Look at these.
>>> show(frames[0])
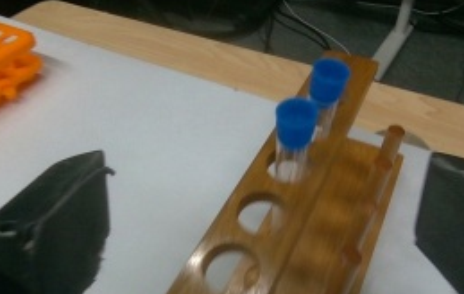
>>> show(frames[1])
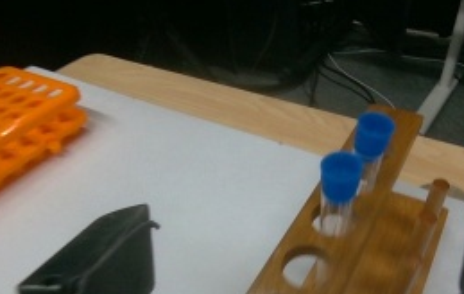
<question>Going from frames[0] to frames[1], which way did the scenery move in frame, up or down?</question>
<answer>down</answer>
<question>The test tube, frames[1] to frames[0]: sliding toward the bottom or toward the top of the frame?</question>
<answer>toward the top</answer>
